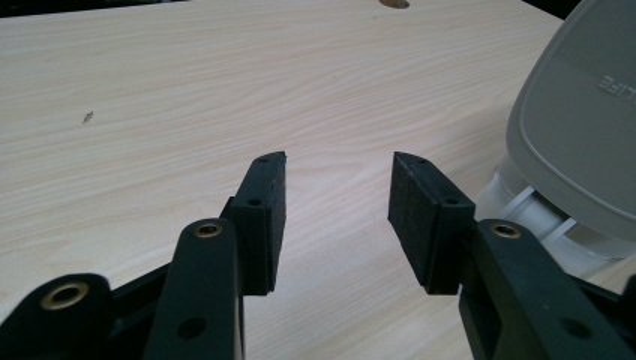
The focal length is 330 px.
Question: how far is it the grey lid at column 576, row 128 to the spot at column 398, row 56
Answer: ~31.2 cm.

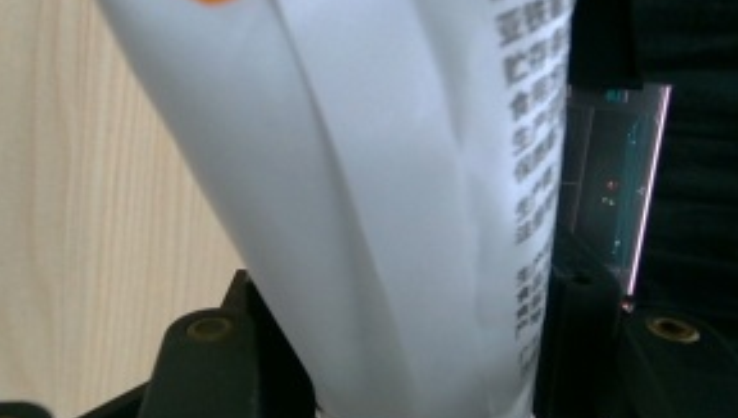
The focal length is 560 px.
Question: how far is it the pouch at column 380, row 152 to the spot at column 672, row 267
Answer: ~270.3 cm.

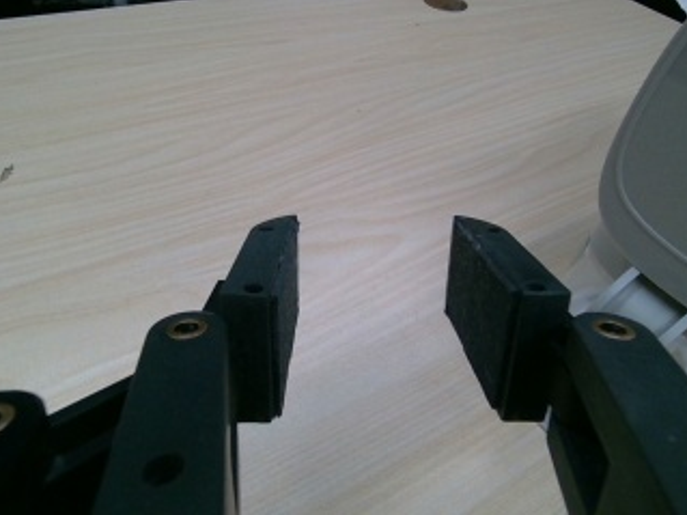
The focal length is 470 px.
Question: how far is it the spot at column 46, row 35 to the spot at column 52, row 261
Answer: ~25.8 cm.

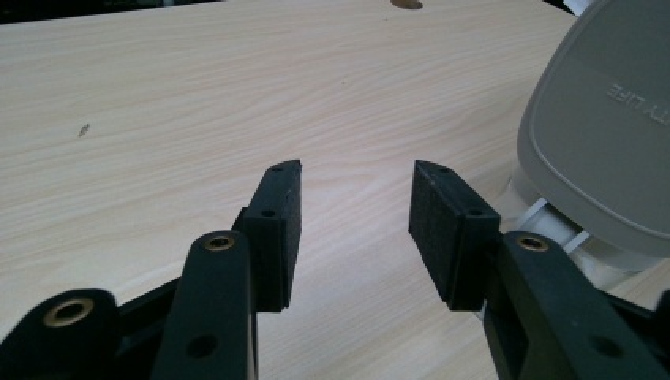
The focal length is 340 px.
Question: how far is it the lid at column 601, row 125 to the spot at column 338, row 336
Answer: ~15.5 cm.

